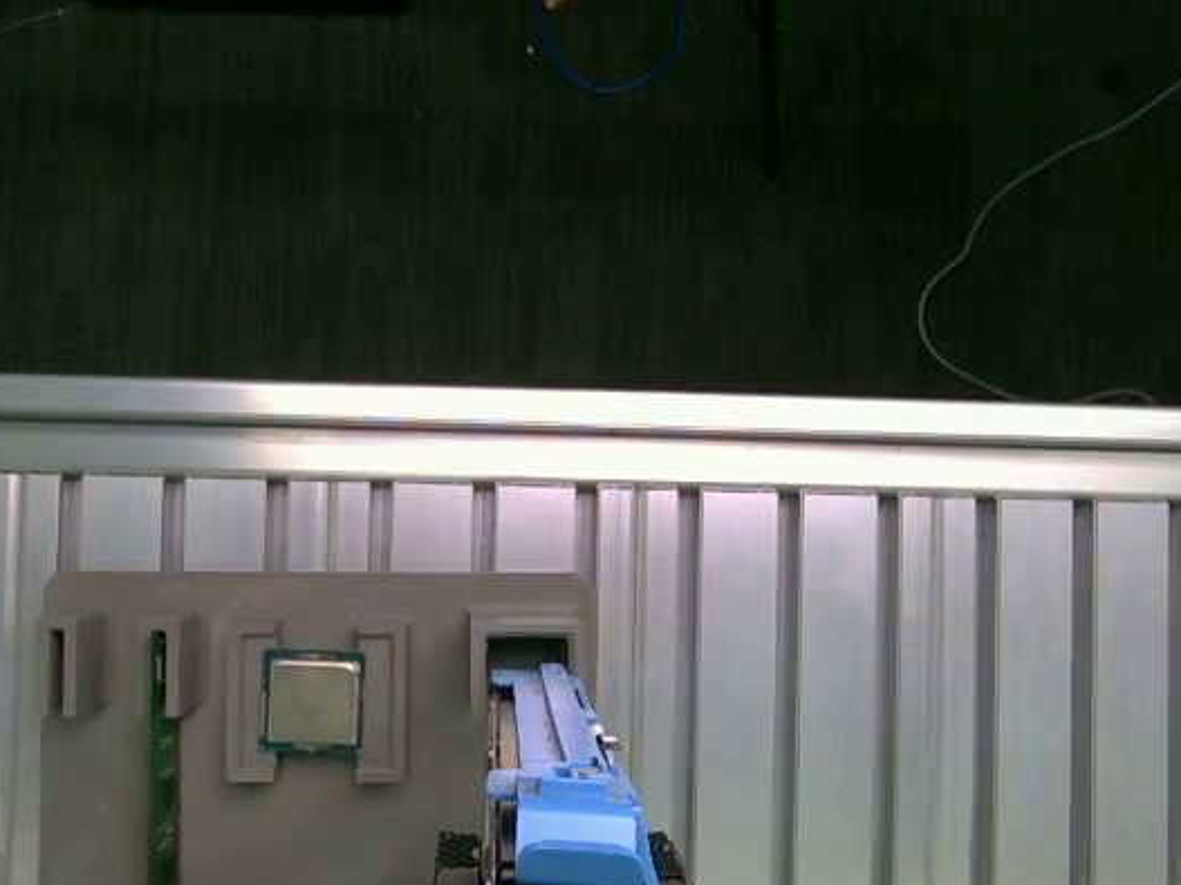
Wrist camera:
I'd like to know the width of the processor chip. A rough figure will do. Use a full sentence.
The width of the processor chip is 3 centimeters.

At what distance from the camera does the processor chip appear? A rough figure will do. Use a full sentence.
Measured from the camera, the processor chip is 32 centimeters away.

